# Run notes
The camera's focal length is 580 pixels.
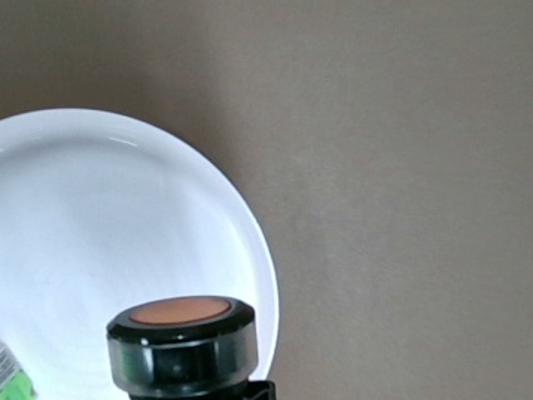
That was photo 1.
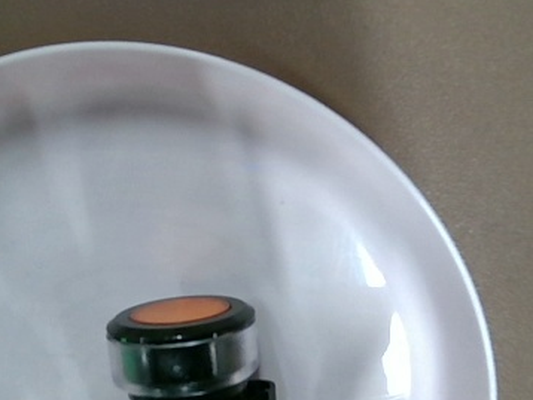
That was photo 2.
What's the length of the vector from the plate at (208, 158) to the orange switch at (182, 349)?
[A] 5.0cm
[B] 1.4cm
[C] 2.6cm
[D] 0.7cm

A

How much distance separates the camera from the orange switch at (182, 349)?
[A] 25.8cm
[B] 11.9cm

B

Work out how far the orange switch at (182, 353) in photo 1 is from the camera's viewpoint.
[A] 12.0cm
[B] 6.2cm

A

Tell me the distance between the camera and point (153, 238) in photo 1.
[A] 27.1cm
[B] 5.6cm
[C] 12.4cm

A

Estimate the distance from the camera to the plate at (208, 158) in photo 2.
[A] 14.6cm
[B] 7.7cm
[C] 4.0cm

A

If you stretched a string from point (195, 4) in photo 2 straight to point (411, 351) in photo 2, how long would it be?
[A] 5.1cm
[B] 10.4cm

B

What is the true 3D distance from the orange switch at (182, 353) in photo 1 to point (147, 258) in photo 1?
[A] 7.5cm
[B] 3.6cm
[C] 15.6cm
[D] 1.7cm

C

